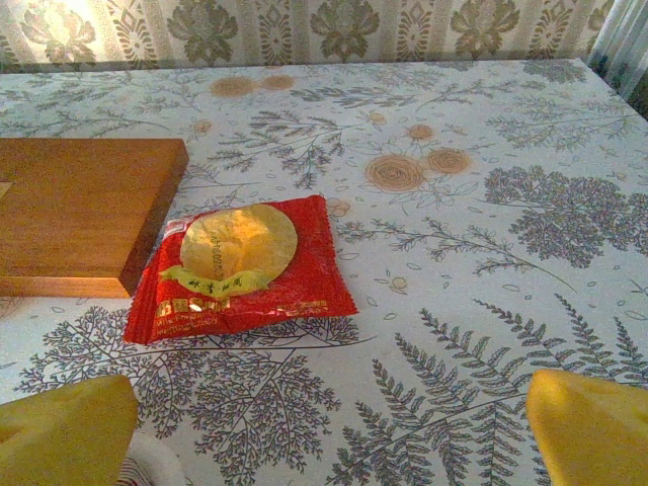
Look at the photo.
Need depth of the small red-and-yellow foil packet near (238, 269) from the camera.
A. 123 cm
B. 19 cm
C. 66 cm
D. 36 cm
B.
gripper has to go right for the small red-and-yellow foil packet near (238, 269)?
A. Yes
B. No
B.
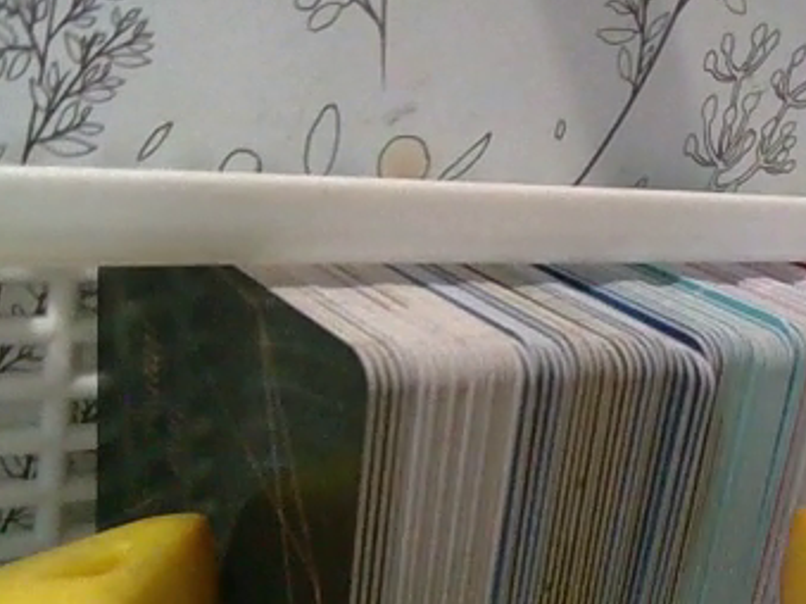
Need depth of the credit cards near (676, 464) from the camera.
A. 4 cm
B. 9 cm
C. 2 cm
B.
gripper has to go right for the credit cards near (676, 464)?
A. Yes
B. No
A.
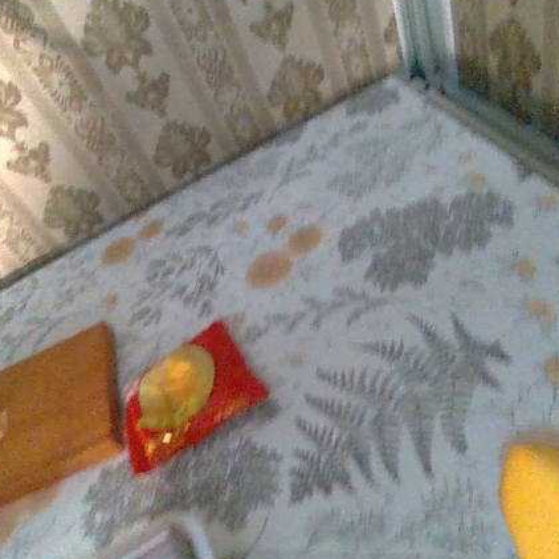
Need depth of the red-and-yellow packet near (190, 392) from the camera.
A. 36 cm
B. 55 cm
A.
gripper has to go right for the red-and-yellow packet near (190, 392)?
A. No
B. Yes
A.
